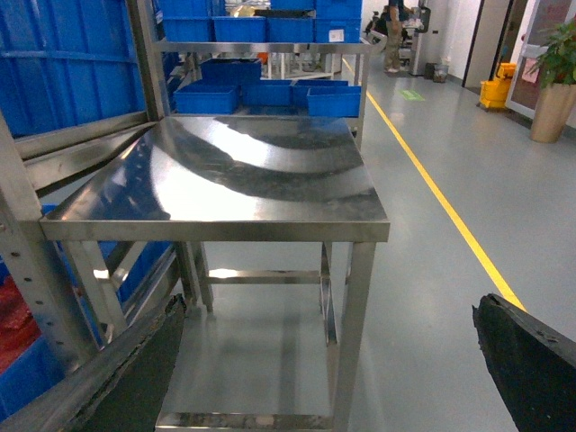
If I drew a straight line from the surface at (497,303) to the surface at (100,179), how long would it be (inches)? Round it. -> 29 in
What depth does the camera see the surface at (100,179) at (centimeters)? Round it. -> 69 cm
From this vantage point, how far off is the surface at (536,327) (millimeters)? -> 85 mm
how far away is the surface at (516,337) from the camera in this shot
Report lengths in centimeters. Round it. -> 8 cm
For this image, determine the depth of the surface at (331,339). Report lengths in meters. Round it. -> 1.10 m
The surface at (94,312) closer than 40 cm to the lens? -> no
